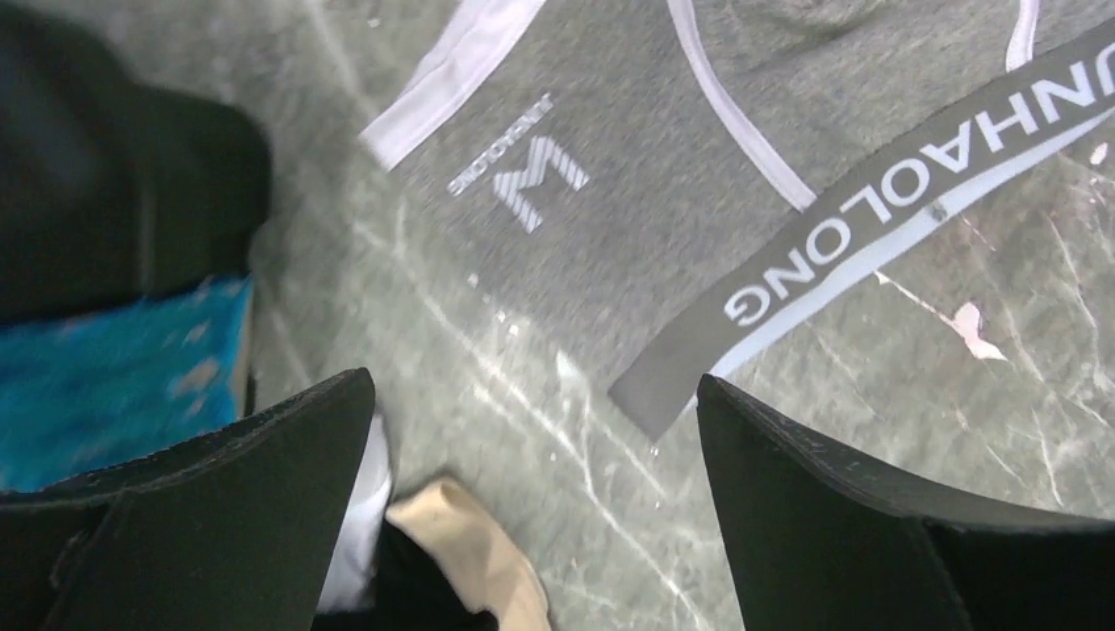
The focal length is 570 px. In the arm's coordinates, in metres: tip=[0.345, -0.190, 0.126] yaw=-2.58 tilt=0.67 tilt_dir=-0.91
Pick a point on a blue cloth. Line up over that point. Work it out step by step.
Blue cloth: at (117, 387)
Spot straight below the gripper: (564, 303)
Error right in the image: about -0.116 m
Error up in the image: about -0.004 m
Image right, in the arm's axes = (cos(yaw), sin(yaw)) = (cos(-2.58), sin(-2.58)) = (-0.846, -0.533)
Image up, in the arm's axes = (-sin(yaw), cos(yaw)) = (0.533, -0.846)
Move = error right * image right + error up * image up = -0.116 * (-0.846, -0.533) + (-0.004) * (0.533, -0.846) = (0.096, 0.065) m
New position = tip + move = (0.345, -0.190) + (0.096, 0.065) = (0.441, -0.125) m
Distance to move = sqrt(0.096^2 + 0.065^2) = 0.116 m
Lined up to begin with (within 0.02 m)? 0.116 >= 0.02, so no
